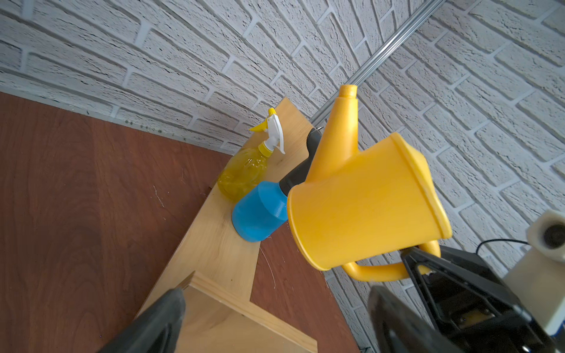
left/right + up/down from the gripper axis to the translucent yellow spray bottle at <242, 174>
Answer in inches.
left: 3.1 in, down: 3.7 in
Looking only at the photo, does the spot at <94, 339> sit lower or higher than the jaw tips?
lower
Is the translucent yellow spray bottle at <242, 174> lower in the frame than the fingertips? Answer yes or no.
no
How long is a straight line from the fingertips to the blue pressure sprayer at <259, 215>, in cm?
28.8 cm
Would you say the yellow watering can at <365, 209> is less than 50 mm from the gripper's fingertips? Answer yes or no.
no
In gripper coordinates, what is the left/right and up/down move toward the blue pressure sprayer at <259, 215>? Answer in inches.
left: 1.4 in, down: 5.4 in
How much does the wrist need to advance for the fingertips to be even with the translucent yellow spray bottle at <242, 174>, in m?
0.331 m
